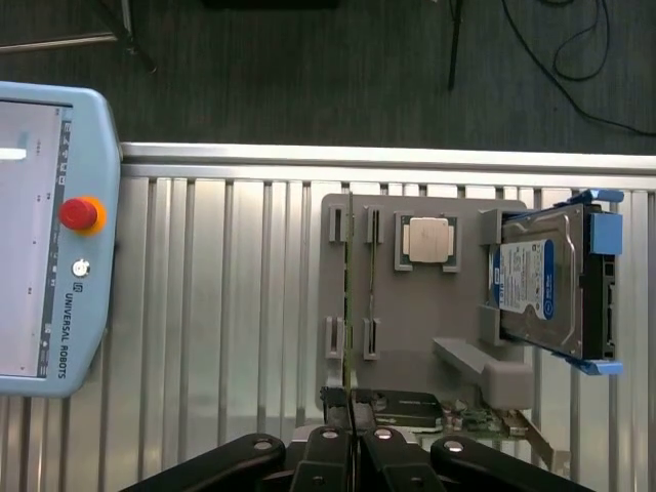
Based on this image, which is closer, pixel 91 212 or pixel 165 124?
pixel 91 212

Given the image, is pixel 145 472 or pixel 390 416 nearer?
pixel 390 416

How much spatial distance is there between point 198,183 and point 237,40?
1.075 m

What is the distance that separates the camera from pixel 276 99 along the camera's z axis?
4.187 ft

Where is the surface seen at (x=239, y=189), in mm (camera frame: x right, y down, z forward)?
(-90, -63, 415)

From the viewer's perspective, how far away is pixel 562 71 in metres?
1.312

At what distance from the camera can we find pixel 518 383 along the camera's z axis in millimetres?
264

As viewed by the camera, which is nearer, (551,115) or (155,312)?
(155,312)

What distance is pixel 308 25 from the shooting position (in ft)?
4.252

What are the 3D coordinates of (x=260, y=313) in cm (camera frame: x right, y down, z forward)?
(-6.7, 6.3, 40.9)

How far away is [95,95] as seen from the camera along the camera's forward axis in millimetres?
385

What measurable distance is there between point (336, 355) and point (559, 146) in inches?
49.58

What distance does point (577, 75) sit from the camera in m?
1.314

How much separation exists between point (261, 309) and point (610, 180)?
0.386 meters

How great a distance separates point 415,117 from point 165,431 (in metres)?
1.159

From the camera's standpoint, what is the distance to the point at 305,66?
1.286 m

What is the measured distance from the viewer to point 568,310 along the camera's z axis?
0.268 m

